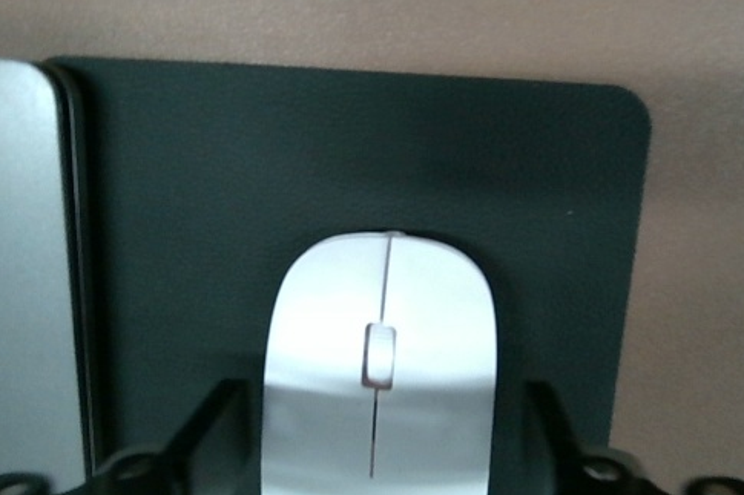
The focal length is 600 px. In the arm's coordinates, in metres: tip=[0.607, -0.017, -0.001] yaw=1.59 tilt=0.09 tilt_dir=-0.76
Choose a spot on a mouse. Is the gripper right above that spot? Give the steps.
Mouse: at (381, 385)
Going straight down, the gripper lands at: (384, 425)
Gap right in the picture ~ 0.001 m
Gap up in the picture ~ 0.018 m
Picture right, in the arm's axes = (cos(yaw), sin(yaw)) = (cos(1.59), sin(1.59)) = (-0.019, 1.000)
Picture up, in the arm's axes = (-sin(yaw), cos(yaw)) = (-1.000, -0.019)
Move = gap right * picture right + gap up * picture up = 0.001 * (-0.019, 1.000) + 0.018 * (-1.000, -0.019) = (-0.018, 0.001) m
Goal = tip + move = (0.607, -0.017) + (-0.018, 0.001) = (0.589, -0.016) m
Length of the move = sqrt((-0.018)**2 + 0.001**2) = 0.018 m
Lined up (within 0.02 m)? 0.018 < 0.02, so yes
